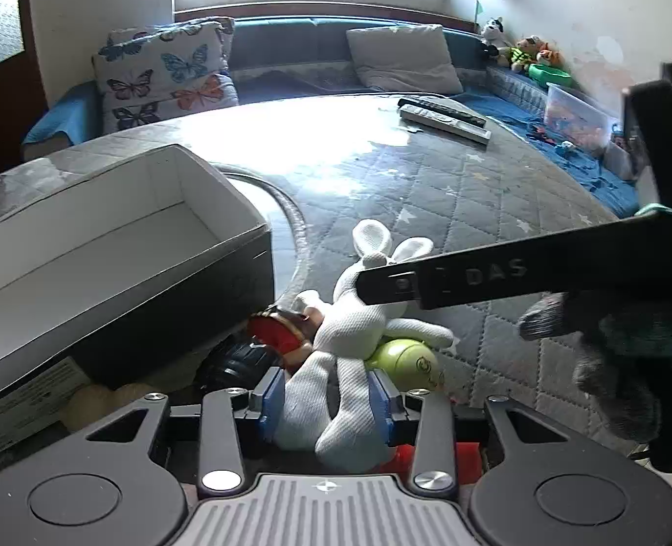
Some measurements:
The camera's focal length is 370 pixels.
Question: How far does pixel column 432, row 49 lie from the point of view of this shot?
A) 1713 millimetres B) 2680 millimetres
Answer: A

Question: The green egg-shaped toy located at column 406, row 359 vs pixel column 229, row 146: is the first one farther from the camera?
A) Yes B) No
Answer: B

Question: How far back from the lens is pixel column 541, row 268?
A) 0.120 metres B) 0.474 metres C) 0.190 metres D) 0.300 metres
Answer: A

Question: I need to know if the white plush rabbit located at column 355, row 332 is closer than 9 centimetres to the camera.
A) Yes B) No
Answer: B

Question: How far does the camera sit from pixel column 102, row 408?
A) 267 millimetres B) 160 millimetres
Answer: B

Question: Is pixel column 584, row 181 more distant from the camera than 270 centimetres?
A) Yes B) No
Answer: B

